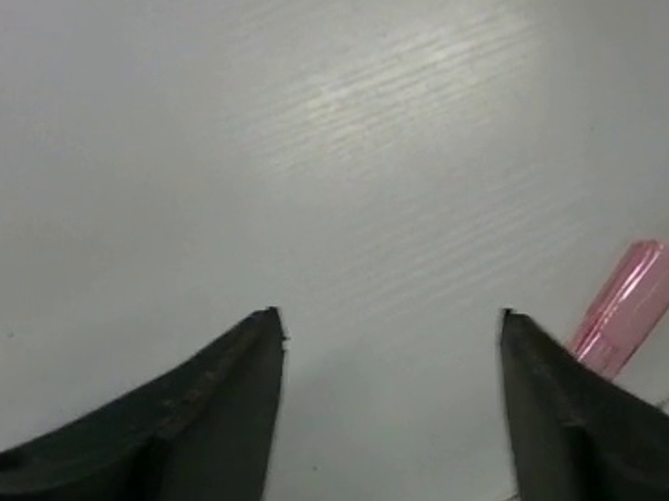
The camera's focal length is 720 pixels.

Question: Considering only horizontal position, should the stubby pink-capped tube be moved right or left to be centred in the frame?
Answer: Left.

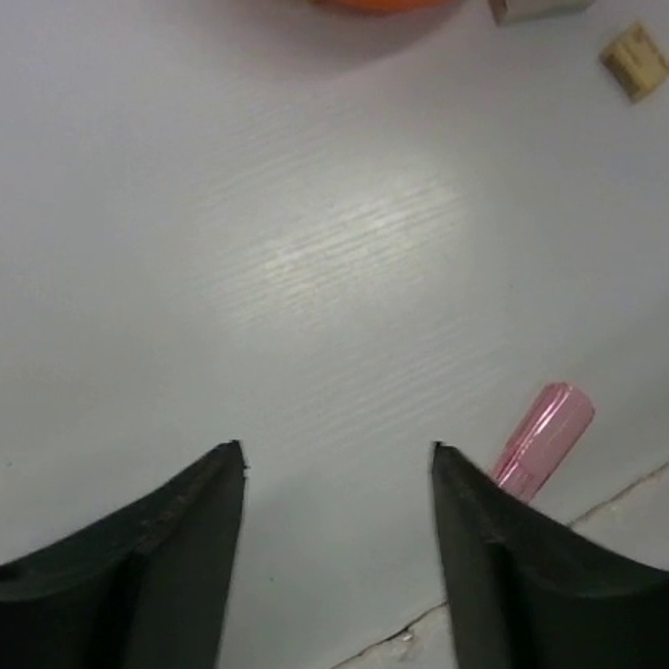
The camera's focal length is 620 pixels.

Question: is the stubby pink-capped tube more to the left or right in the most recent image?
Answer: Right.

